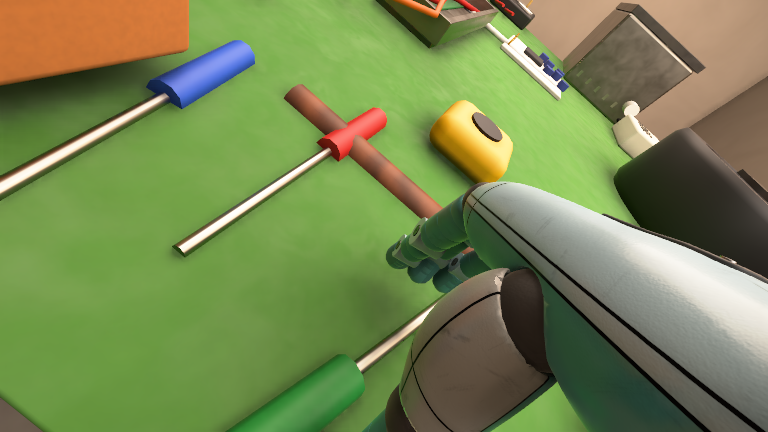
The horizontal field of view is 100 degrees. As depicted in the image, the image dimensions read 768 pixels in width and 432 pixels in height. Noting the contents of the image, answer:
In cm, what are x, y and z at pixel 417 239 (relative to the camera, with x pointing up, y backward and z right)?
(-1.3, -18.7, 1.9)

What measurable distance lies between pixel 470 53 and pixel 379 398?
2.744ft

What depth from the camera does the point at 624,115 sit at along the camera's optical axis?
55.37 inches

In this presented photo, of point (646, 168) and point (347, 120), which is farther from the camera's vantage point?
point (646, 168)

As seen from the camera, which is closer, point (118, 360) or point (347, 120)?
point (118, 360)

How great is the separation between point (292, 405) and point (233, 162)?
173mm

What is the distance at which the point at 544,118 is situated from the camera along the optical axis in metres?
0.841

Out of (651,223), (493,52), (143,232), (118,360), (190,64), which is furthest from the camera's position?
(493,52)

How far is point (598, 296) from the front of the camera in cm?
6.4

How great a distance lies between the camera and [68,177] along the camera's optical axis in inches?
7.15

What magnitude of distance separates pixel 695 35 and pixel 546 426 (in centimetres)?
304.4

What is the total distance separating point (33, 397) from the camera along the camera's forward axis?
0.130 metres

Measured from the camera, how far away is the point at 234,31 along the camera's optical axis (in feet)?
1.124

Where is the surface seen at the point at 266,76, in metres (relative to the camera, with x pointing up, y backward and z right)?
(0.140, -0.328, -0.118)

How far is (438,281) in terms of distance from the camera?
0.238m

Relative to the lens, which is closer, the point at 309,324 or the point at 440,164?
the point at 309,324

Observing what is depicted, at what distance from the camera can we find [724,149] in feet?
6.490

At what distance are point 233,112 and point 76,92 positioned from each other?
97 millimetres

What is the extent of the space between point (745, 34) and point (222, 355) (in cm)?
328.7

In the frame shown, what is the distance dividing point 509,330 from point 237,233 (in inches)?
7.35

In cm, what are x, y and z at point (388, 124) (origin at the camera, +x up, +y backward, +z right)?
(11.3, -40.2, 0.6)

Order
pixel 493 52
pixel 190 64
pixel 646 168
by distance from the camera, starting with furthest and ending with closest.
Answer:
1. pixel 493 52
2. pixel 646 168
3. pixel 190 64

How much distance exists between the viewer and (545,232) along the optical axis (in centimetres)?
8.7
